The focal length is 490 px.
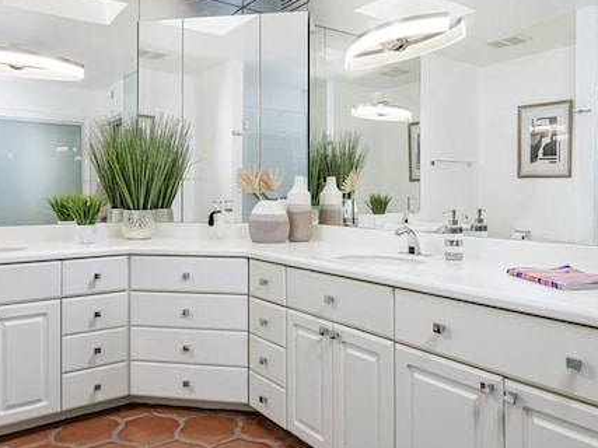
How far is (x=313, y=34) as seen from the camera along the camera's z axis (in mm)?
2868

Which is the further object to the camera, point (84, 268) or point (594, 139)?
point (84, 268)

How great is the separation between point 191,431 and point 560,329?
1755 millimetres

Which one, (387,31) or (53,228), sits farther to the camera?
(53,228)

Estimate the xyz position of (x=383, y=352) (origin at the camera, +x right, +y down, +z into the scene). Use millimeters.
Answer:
(281, 431, 1657)

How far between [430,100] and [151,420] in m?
2.04

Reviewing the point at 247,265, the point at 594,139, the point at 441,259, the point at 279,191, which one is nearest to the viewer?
the point at 594,139

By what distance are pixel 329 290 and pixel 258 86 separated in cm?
165

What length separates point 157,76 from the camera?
3.05 m

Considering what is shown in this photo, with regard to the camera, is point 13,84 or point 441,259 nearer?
point 441,259

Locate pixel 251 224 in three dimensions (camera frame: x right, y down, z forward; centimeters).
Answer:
(-26, 0, 265)

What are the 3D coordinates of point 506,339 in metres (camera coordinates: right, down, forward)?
(0.54, 0.30, 1.30)

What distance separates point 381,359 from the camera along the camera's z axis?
166cm

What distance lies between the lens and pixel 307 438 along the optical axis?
6.60ft

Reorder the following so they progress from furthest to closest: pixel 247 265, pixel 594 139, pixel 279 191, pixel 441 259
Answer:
pixel 279 191
pixel 247 265
pixel 441 259
pixel 594 139

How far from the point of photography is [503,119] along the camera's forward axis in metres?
1.87

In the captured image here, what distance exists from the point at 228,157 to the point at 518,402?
2.25 m

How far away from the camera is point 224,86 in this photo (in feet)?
10.1

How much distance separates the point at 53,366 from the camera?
226 centimetres

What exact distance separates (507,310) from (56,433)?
82.5 inches

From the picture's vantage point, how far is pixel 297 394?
6.77 ft

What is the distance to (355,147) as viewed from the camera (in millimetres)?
2614

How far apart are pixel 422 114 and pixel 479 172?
1.40ft
